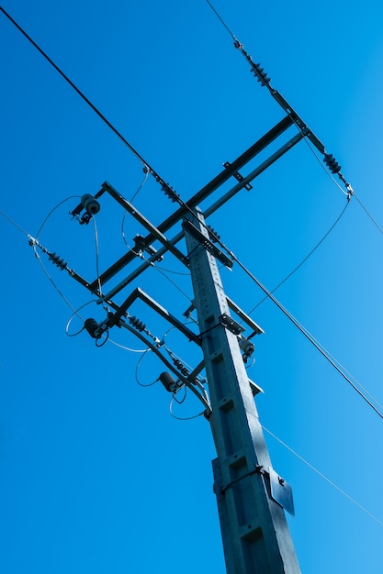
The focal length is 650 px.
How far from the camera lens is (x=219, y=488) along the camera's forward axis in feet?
15.9

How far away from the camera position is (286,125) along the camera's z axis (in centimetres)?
880

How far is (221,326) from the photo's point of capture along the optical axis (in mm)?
6074

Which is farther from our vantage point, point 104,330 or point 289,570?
point 104,330

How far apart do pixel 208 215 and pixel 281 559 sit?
17.6 ft

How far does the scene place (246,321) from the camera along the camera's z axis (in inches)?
356

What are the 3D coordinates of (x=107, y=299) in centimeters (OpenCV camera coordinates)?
(-111, 16, 859)

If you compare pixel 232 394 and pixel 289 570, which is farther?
pixel 232 394

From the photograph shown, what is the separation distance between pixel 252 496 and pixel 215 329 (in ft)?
6.03

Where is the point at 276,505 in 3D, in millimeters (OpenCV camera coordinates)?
(599, 1536, 4574)

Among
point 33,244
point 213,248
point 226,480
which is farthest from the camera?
point 33,244

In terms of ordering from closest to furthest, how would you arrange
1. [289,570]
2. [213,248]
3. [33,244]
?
[289,570] < [213,248] < [33,244]

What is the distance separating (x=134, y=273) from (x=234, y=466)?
4240 millimetres

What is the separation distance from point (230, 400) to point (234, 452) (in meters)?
0.49

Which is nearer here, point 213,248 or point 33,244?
point 213,248

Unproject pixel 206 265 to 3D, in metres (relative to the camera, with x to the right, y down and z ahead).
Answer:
(0.16, -0.24, 7.20)

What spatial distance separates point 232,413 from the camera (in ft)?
17.3

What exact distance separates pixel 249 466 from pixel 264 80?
541cm

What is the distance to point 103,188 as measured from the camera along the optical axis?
27.1 feet

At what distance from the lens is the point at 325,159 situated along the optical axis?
8.73 m

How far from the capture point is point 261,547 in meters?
4.36

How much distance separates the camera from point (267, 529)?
14.1 ft

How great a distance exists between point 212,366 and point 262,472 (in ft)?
4.36
